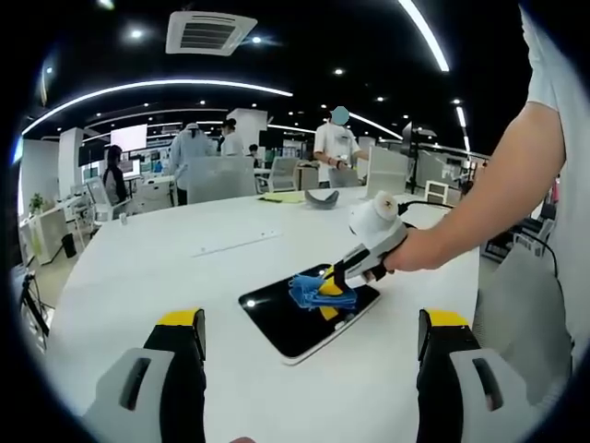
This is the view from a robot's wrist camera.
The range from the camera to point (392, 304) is 33 cm.
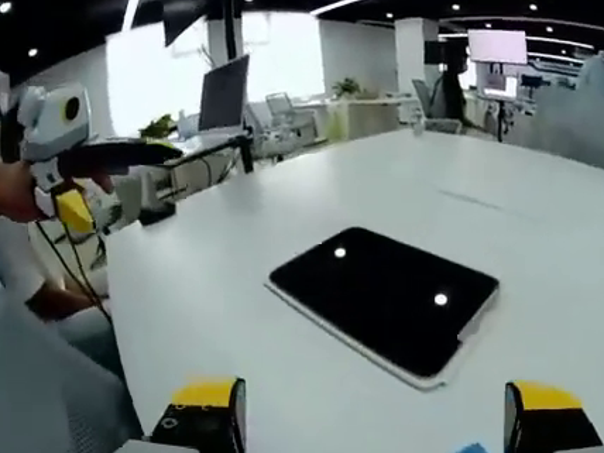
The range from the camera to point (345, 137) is 402 cm.
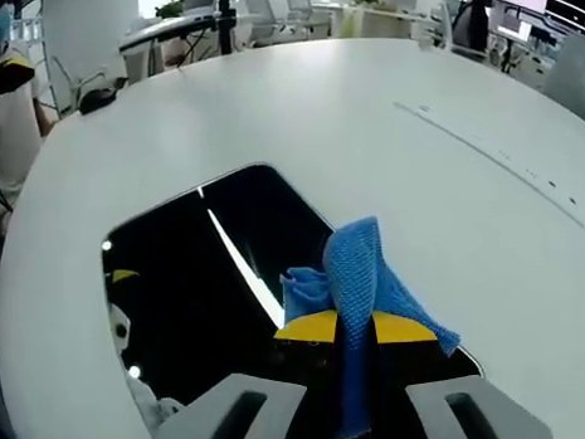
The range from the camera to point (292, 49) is 57 cm.
